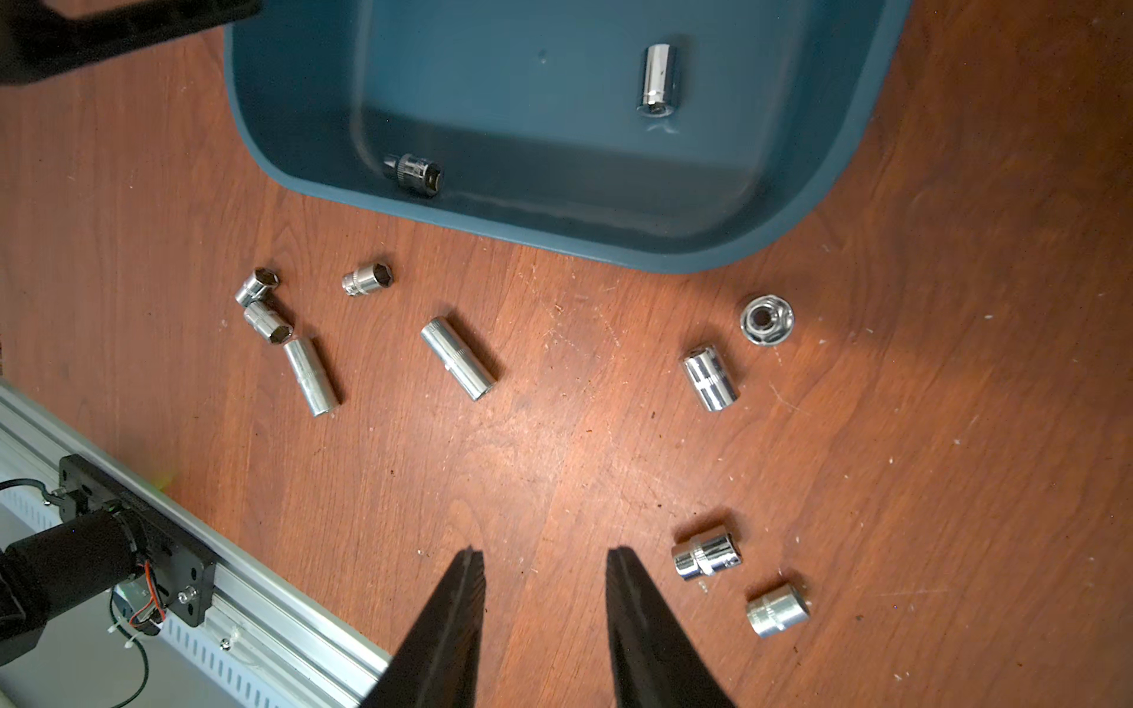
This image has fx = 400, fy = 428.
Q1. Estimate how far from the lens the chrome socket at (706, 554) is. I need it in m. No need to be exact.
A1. 0.19

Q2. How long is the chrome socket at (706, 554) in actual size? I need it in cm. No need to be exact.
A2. 3

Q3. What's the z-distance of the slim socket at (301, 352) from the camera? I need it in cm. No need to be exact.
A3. 25

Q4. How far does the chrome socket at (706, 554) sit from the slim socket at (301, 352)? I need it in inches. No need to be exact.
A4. 10

